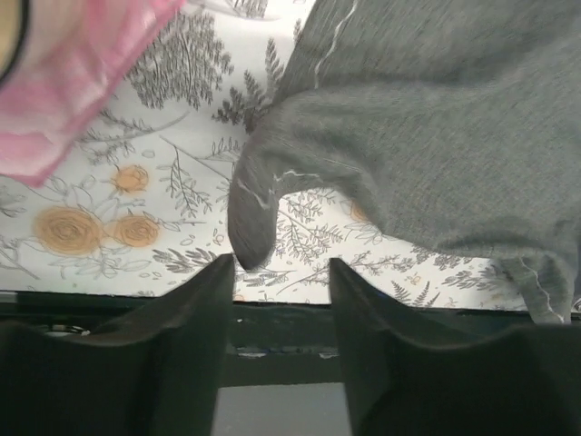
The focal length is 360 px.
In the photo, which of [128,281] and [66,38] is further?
[128,281]

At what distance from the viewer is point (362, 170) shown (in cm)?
24.5

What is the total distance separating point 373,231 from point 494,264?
6.42 inches

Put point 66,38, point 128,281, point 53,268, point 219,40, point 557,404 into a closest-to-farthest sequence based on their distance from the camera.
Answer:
point 557,404
point 66,38
point 219,40
point 53,268
point 128,281

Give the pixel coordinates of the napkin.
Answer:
(252, 227)

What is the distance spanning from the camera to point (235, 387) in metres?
0.379

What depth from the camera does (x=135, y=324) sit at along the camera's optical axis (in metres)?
0.077

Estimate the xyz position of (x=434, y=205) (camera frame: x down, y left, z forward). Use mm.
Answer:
(-13, -125, 294)

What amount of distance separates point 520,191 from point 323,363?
0.849ft

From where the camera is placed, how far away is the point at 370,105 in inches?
8.98

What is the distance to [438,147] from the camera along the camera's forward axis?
261mm

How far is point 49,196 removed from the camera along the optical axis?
0.694ft

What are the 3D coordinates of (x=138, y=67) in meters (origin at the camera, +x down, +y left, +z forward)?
(-0.080, 0.076, 0.185)

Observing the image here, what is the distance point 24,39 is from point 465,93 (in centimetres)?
25.2

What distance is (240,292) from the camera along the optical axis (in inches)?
11.68

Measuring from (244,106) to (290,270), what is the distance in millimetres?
142

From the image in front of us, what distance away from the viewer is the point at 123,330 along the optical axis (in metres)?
0.073

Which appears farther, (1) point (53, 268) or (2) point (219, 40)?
(1) point (53, 268)
